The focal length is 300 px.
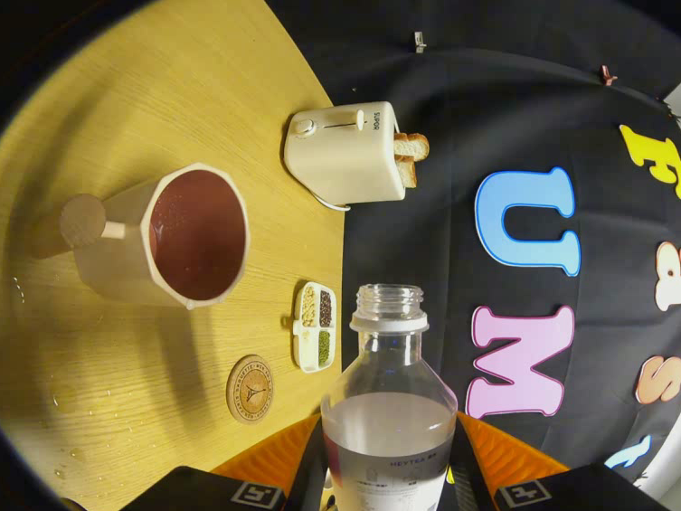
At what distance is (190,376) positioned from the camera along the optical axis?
0.685 ft

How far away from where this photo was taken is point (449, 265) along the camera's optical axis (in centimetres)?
67.8

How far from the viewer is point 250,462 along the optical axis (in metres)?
0.082

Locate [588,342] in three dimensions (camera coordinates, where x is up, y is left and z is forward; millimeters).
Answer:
(-245, -646, 547)

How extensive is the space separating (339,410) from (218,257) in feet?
0.385

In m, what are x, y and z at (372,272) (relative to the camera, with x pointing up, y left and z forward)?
(-0.048, -0.077, 0.726)

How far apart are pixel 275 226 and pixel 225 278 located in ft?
0.838

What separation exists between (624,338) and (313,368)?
0.842 meters

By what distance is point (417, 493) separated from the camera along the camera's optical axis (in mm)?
82

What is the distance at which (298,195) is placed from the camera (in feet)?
1.582

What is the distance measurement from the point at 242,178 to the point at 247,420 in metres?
0.306

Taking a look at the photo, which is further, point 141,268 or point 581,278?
point 581,278

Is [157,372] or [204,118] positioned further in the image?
[204,118]

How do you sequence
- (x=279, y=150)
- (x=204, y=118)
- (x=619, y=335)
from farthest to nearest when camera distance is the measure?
(x=619, y=335)
(x=279, y=150)
(x=204, y=118)

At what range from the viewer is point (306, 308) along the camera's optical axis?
1.317 feet

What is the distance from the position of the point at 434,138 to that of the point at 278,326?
27.22 inches

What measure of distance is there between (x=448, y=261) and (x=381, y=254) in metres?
0.165

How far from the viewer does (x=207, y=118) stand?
276 millimetres

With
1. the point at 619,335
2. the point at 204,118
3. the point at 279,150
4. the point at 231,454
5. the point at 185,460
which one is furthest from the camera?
the point at 619,335

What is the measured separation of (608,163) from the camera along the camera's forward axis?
587mm

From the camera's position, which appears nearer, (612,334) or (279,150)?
(279,150)

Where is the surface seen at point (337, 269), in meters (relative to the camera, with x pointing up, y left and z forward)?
(-0.031, 0.006, 0.606)

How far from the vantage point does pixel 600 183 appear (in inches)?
23.26
